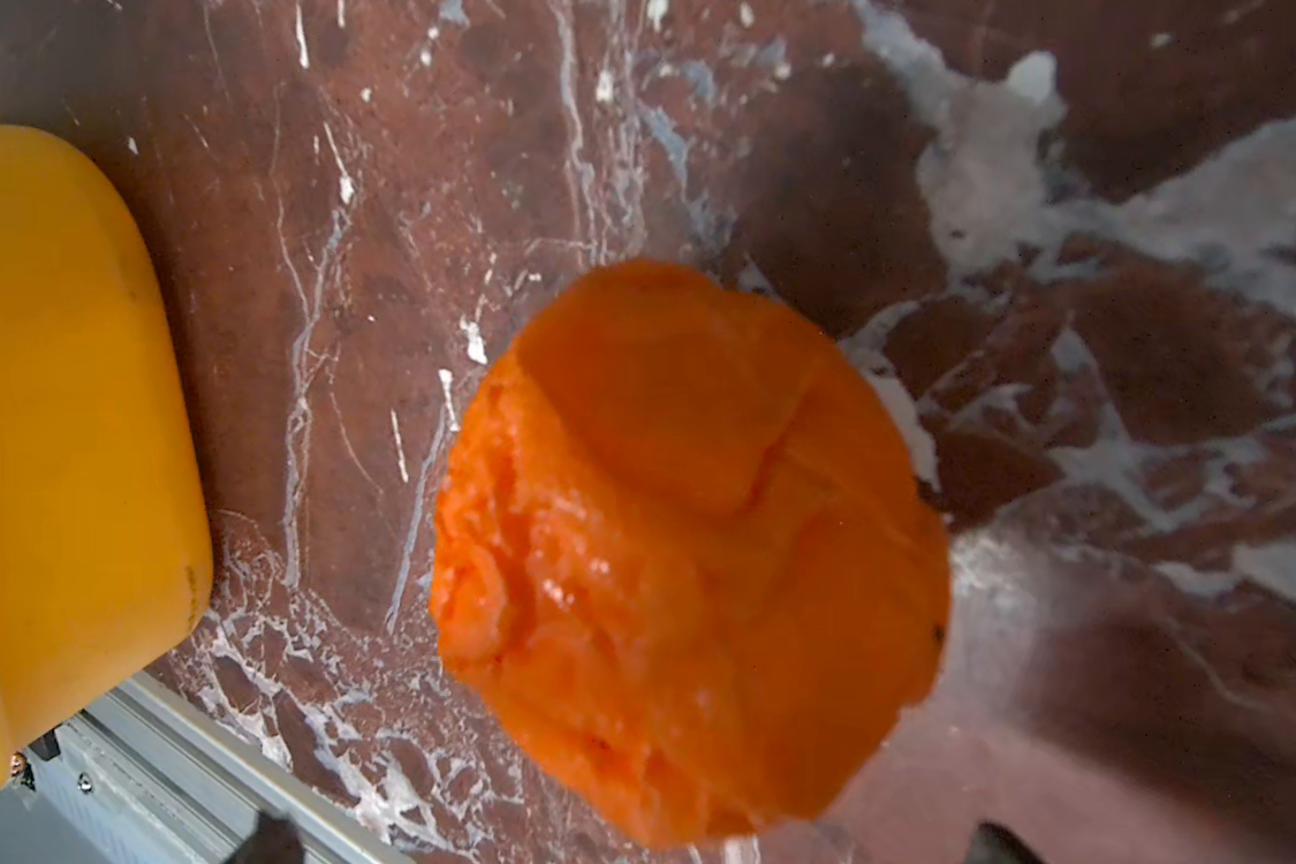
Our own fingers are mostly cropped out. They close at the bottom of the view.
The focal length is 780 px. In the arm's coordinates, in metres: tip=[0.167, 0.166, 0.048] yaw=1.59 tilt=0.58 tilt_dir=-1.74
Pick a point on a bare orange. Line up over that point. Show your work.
Bare orange: at (691, 554)
Going straight down, the gripper lands at: (775, 650)
Offset right in the image ≈ 0.010 m, after correcting for the viewing angle (in raw pixels, the point is left of the landing spot)
Offset up in the image ≈ 0.045 m
Image right, in the arm's axes = (cos(yaw), sin(yaw)) = (cos(1.59), sin(1.59)) = (-0.019, 1.000)
Image up, in the arm's axes = (-sin(yaw), cos(yaw)) = (-1.000, -0.019)
Move = offset right × image right + offset up × image up = 0.010 × (-0.019, 1.000) + 0.045 × (-1.000, -0.019) = (-0.045, 0.009) m
Goal = tip + move = (0.167, 0.166) + (-0.045, 0.009) = (0.122, 0.175) m
Distance to move = √((-0.045)² + 0.009²) = 0.046 m
Lined up before moving (within 0.02 m)? 0.046 ≥ 0.02, so no
